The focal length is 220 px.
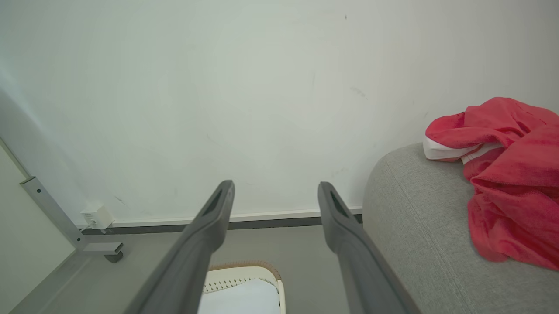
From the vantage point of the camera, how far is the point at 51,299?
27.53 inches

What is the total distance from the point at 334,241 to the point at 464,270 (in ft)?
0.746

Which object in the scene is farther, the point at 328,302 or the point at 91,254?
the point at 91,254

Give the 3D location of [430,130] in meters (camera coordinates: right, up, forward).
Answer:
(0.265, 0.076, 0.359)

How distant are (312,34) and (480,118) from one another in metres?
0.375

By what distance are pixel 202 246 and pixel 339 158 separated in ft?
1.960

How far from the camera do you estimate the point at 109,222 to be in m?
0.902

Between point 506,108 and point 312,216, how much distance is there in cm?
56.9

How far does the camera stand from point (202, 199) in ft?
2.583

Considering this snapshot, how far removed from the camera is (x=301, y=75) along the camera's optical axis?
1.728 ft

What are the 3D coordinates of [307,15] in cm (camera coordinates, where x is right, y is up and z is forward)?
(6.5, 35.6, 46.1)

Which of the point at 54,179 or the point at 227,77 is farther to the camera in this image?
the point at 54,179

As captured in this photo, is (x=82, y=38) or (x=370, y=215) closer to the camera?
(x=370, y=215)

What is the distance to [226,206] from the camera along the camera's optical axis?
93 mm

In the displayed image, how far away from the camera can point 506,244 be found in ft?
0.633

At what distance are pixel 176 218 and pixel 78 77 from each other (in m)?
0.566

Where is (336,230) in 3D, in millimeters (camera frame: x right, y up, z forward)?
(23, -22, 82)

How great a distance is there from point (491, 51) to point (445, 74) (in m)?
0.102

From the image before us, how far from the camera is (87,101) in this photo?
0.647m

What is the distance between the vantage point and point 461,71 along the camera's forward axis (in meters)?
0.470

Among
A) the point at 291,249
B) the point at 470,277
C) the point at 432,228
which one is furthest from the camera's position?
the point at 291,249

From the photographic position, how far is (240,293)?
0.516 metres

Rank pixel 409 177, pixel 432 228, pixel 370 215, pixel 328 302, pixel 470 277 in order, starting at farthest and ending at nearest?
1. pixel 328 302
2. pixel 370 215
3. pixel 409 177
4. pixel 432 228
5. pixel 470 277
